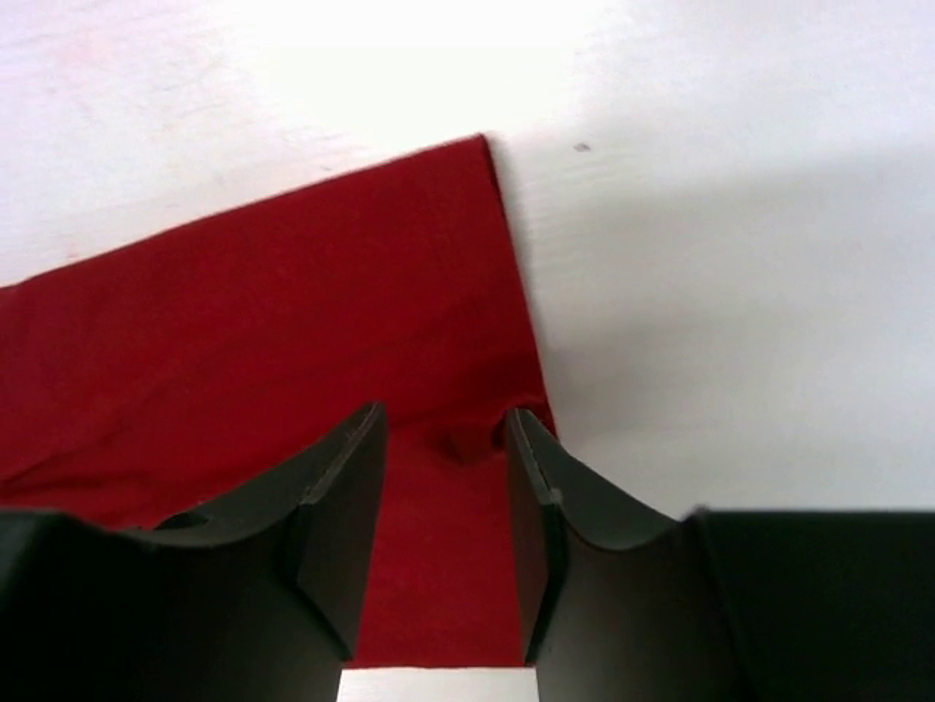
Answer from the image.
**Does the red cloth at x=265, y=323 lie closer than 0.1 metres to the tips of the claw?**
Yes.

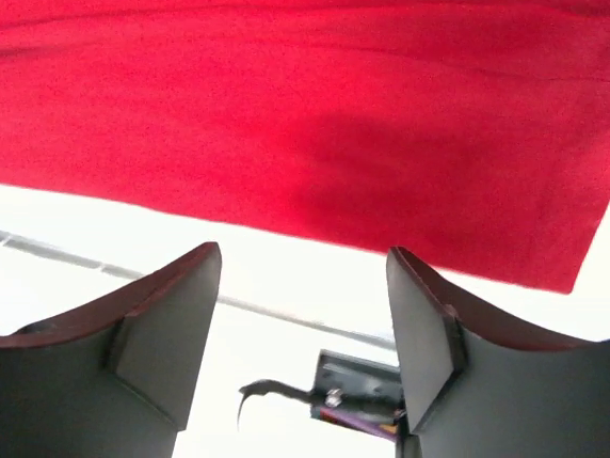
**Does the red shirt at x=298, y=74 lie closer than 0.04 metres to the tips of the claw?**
No.

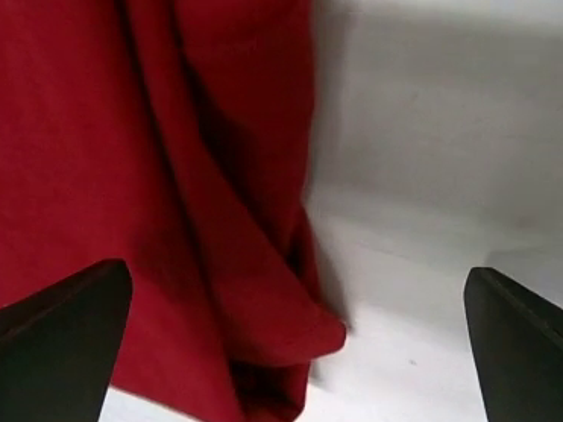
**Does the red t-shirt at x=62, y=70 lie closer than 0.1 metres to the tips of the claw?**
Yes.

